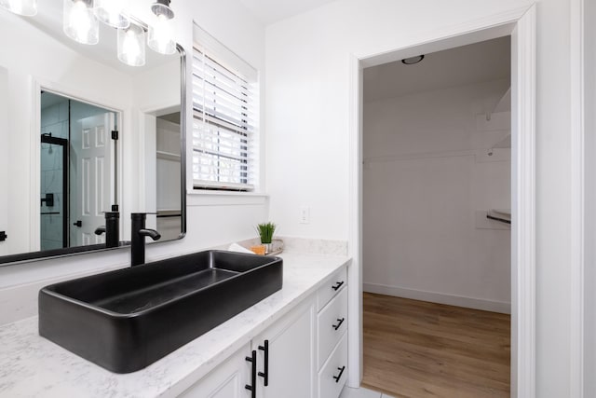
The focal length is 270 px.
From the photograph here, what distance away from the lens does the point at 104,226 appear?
3.41ft

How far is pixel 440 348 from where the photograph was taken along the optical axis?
215 cm

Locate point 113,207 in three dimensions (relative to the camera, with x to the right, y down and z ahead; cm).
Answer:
(-72, 3, 107)

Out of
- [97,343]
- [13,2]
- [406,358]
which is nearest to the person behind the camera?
[97,343]

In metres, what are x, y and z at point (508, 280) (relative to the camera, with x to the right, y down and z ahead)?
(2.14, 0.82, 2.76)

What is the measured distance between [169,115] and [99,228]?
1.96 feet

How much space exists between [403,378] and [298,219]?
49.2 inches

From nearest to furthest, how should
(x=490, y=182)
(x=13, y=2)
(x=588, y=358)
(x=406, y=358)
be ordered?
(x=13, y=2), (x=588, y=358), (x=406, y=358), (x=490, y=182)

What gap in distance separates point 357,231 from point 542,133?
3.42 feet

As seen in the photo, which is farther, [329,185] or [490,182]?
[490,182]

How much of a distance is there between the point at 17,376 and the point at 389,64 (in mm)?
2897

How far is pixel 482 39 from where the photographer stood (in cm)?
152

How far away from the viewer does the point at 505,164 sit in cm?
275

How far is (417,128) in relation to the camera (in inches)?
125

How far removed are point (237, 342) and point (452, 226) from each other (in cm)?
295

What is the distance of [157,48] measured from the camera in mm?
1193

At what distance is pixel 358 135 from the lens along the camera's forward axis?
1711 mm

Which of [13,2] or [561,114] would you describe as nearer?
[13,2]

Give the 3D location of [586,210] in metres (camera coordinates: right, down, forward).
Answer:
(1.30, 0.05, 1.23)

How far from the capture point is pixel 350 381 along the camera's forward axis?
1.72 metres

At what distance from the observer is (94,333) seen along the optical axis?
602 millimetres

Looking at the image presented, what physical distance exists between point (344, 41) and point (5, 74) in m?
1.64
